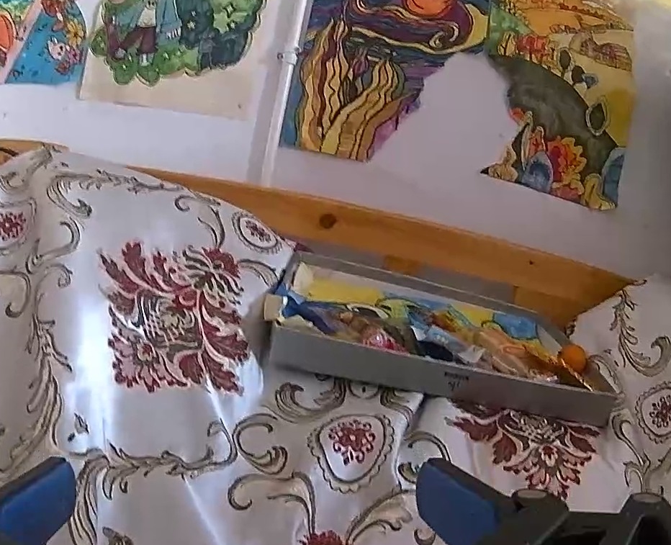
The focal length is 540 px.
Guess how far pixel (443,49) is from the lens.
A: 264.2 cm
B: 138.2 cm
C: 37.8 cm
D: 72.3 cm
D
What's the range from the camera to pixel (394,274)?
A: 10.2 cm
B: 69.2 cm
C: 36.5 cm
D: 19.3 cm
B
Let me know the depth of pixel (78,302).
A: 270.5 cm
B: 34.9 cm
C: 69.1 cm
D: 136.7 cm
B
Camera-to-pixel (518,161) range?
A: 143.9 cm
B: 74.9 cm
B
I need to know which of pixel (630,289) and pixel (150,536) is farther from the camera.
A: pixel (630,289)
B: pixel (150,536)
A
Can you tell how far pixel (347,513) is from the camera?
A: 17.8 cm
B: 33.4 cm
B
